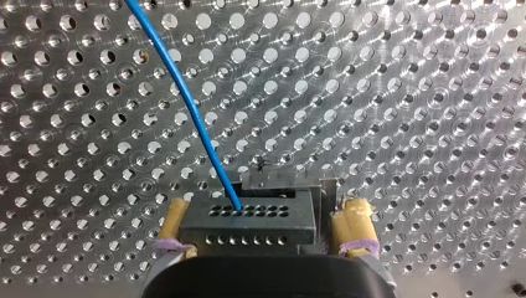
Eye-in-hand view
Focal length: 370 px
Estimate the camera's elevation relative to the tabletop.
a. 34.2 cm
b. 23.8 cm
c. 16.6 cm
b
